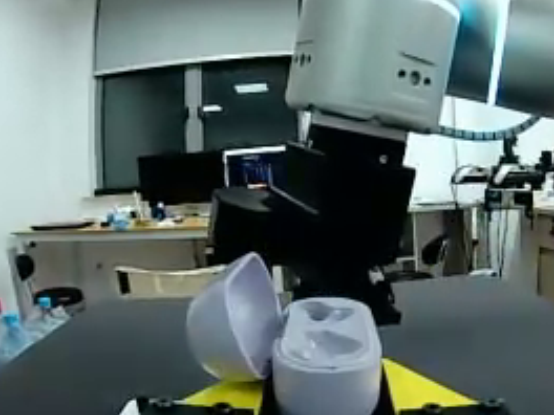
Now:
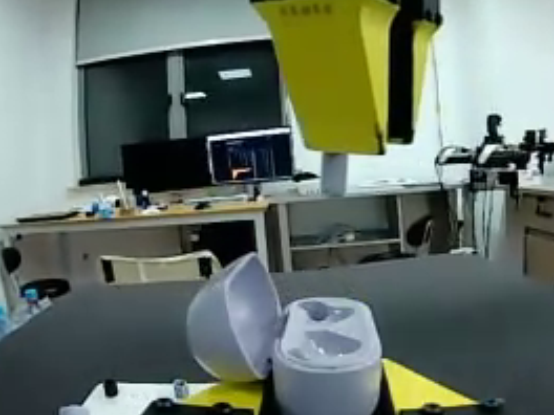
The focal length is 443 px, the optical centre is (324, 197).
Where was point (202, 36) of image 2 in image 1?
[220, 50]
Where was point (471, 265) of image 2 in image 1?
[484, 284]
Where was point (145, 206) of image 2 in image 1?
[161, 218]
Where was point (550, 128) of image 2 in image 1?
out of view
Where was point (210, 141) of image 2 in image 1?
[227, 155]
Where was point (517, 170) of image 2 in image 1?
[532, 191]
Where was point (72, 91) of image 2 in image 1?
[89, 101]
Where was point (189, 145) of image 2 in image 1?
[206, 159]
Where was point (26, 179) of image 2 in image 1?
[40, 188]
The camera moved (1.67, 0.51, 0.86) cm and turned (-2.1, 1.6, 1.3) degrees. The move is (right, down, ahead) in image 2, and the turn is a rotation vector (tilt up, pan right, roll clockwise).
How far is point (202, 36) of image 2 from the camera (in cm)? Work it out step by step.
Match in image 1: (220, 50)
Lens distortion: too large to triangulate
Depth by eye ≈ 275.2 cm
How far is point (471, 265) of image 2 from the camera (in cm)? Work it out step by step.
Match in image 1: (484, 284)
Lens distortion: too large to triangulate
Depth by eye ≈ 64.1 cm
